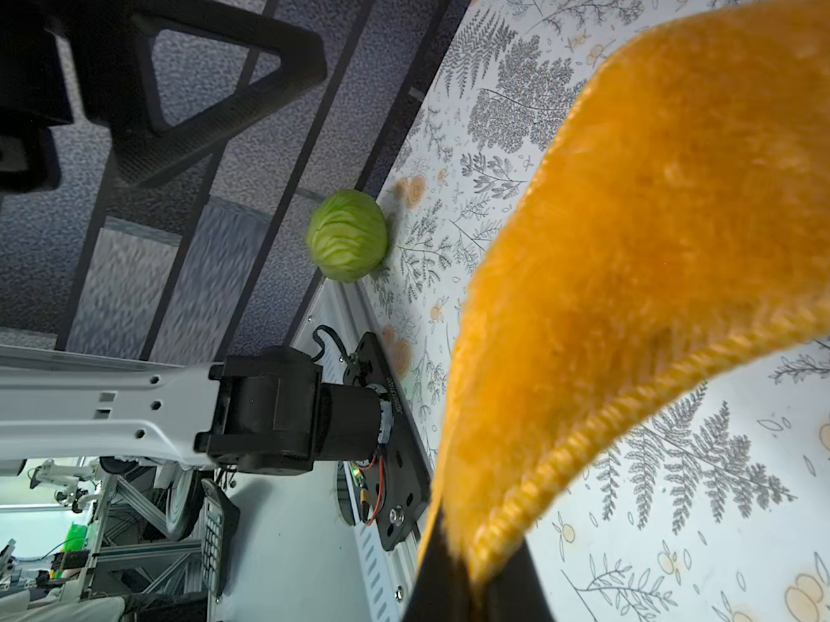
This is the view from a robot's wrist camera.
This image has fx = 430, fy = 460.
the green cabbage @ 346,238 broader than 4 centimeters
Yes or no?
Yes.

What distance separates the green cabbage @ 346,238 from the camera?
45.7 centimeters.

